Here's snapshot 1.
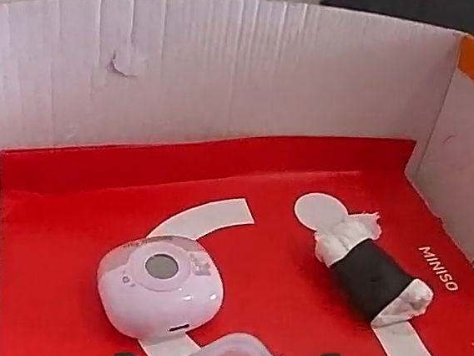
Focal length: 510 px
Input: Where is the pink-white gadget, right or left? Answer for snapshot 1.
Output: left
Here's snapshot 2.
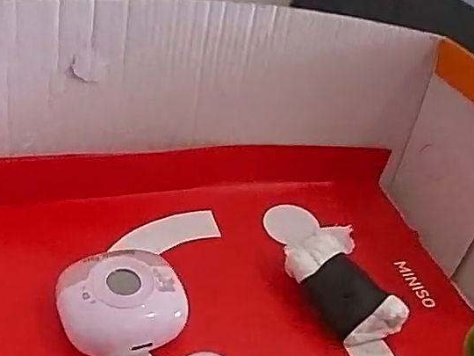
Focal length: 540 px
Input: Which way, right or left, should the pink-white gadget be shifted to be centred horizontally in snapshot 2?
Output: right
